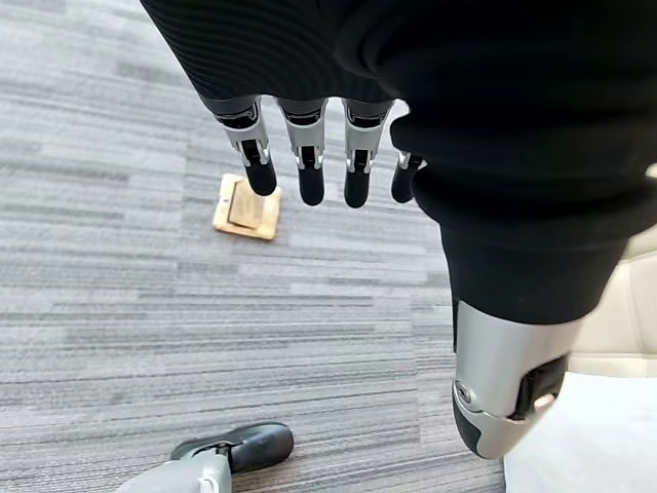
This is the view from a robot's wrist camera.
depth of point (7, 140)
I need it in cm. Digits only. 52.5
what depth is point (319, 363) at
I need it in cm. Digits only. 59.6
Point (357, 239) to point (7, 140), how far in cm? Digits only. 63.1
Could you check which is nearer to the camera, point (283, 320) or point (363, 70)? point (363, 70)
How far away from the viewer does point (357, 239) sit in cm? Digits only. 68.1
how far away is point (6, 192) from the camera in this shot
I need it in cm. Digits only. 50.6
